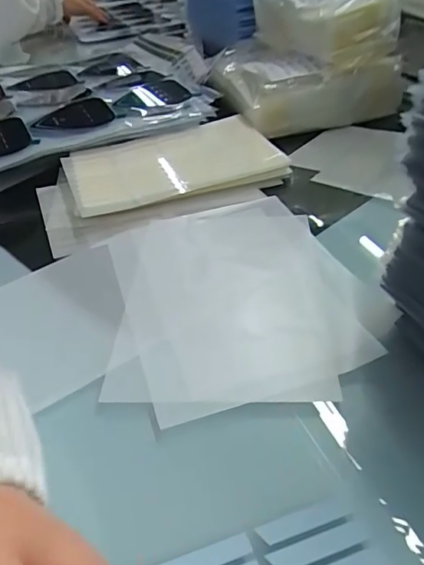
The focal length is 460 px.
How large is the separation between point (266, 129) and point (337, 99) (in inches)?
3.32

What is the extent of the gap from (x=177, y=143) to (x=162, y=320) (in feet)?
0.85

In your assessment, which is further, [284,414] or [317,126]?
[317,126]

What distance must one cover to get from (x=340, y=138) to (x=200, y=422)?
0.37 metres

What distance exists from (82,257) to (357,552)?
0.902 ft

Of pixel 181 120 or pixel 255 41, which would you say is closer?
pixel 181 120

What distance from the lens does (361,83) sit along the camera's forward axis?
49.8cm

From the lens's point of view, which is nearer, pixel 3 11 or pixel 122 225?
pixel 122 225

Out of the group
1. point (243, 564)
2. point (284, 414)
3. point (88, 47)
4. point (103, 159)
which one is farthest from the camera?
point (88, 47)

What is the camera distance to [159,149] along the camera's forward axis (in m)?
0.49

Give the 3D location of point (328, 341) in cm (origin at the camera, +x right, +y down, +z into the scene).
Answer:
(6.7, 3.4, 26.8)

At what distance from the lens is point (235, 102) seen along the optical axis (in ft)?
1.67

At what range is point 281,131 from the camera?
49.6 centimetres

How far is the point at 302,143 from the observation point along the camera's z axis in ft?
1.60

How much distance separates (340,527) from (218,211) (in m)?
0.27

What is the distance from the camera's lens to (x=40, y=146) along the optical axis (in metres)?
0.46

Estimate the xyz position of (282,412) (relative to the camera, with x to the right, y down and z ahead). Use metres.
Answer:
(0.036, 0.067, 0.235)

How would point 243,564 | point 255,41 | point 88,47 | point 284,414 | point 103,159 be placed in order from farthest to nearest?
point 88,47
point 255,41
point 103,159
point 284,414
point 243,564

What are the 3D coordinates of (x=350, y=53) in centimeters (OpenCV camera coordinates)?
(13.3, -22.0, 46.7)

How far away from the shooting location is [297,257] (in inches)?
13.00

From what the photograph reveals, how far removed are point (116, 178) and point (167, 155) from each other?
0.06 meters

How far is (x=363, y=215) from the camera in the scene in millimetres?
395

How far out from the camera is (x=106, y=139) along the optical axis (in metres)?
0.48
